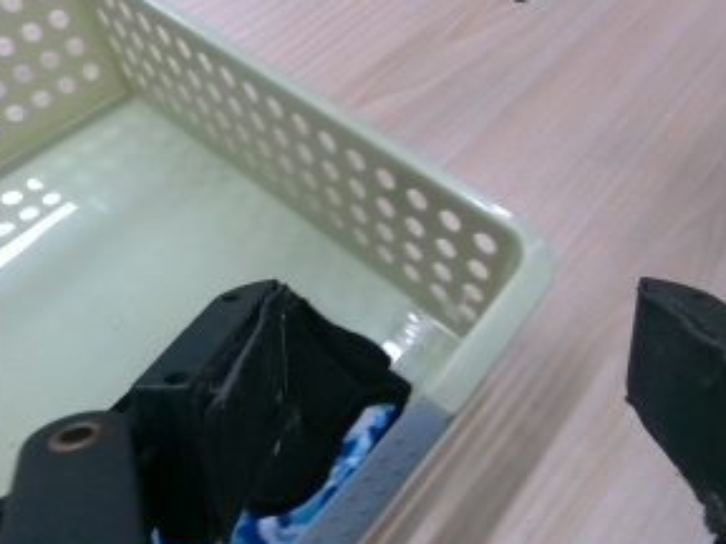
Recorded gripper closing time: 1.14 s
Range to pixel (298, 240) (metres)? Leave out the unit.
0.27
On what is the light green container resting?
A wood-grain surface
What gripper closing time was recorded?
1.14 s
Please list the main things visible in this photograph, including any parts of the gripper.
Basket, black and blue item, wooden surface, gripper fingers
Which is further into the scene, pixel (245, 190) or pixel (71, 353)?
pixel (245, 190)
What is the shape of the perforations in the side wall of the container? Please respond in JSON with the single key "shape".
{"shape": "round"}
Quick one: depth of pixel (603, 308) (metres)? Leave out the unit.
0.24
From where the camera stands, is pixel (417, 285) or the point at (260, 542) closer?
point at (260, 542)
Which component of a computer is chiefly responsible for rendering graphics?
The graphics processing unit (GPU)
